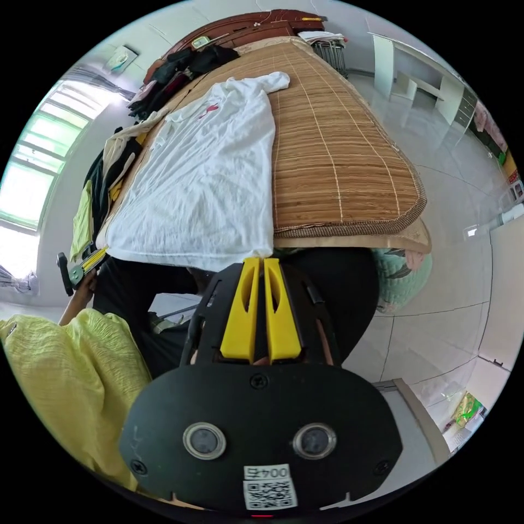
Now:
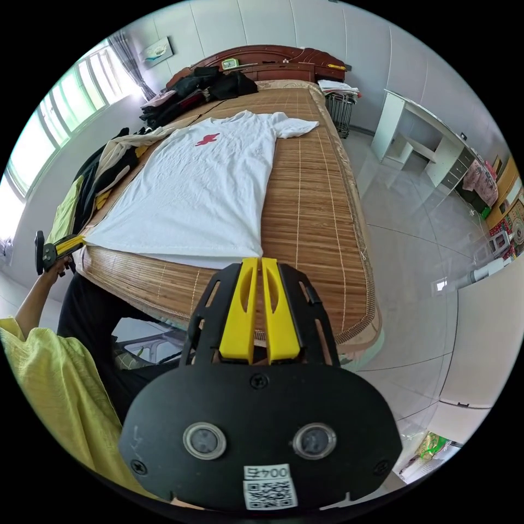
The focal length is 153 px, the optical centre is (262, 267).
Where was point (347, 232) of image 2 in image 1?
[371, 134]
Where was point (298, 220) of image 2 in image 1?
[318, 129]
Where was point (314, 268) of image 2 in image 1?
[348, 158]
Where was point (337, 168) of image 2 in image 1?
[343, 91]
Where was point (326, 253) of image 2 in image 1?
[355, 148]
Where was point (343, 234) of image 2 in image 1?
[367, 135]
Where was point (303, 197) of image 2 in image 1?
[317, 114]
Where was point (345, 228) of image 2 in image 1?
[367, 131]
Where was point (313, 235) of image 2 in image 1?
[337, 137]
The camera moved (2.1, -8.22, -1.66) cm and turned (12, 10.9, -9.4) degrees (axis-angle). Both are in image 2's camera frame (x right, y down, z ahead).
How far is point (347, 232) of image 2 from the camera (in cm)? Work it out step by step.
In image 1: (371, 134)
Lens distortion: too large to triangulate
Estimated depth ≈ 22.9 cm
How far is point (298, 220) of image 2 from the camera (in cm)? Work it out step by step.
In image 1: (318, 129)
Lens distortion: too large to triangulate
Estimated depth ≈ 25.0 cm
